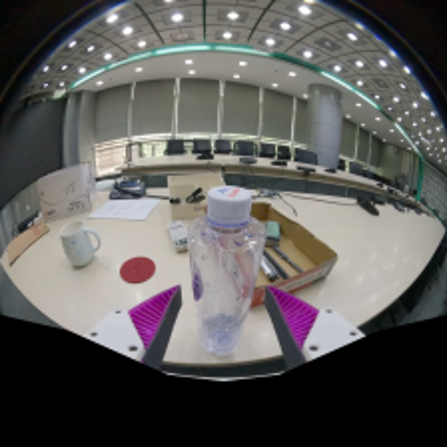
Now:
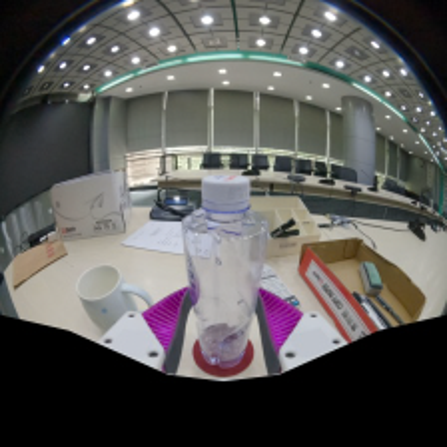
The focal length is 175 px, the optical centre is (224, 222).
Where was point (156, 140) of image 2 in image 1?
[123, 130]
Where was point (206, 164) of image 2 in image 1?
[170, 150]
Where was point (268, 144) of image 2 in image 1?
[231, 130]
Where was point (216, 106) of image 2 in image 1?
[181, 95]
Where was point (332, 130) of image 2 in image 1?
[297, 116]
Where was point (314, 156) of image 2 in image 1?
[276, 140]
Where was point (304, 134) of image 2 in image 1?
[268, 120]
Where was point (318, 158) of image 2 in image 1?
[281, 142]
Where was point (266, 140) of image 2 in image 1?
[229, 126]
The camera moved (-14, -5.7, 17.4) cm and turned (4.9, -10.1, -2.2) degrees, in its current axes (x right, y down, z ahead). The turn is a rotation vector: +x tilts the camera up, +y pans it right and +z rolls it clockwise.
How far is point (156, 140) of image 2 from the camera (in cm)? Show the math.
Same point in image 1: (123, 130)
Lens distortion: too large to triangulate
Depth ≈ 447.3 cm
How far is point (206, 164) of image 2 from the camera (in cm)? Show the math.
Same point in image 1: (170, 150)
Lens distortion: too large to triangulate
Depth ≈ 464.3 cm
